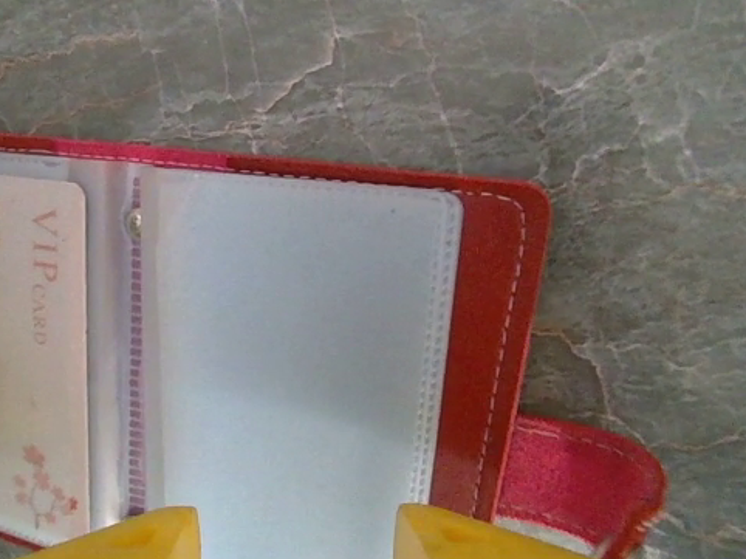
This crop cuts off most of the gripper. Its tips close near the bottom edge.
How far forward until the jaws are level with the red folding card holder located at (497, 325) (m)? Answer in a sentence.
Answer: For the fingertips to be even with the red folding card holder located at (497, 325), the arm must advance 0.024 m.
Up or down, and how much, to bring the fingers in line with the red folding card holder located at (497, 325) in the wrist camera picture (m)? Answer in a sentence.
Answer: In the tool frame, the up-or-down offset from the tool line to the red folding card holder located at (497, 325) is 0.023 m up.
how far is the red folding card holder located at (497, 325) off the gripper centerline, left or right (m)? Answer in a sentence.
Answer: The left/right displacement of the red folding card holder located at (497, 325) relative to the tool tip is 0.035 m right.
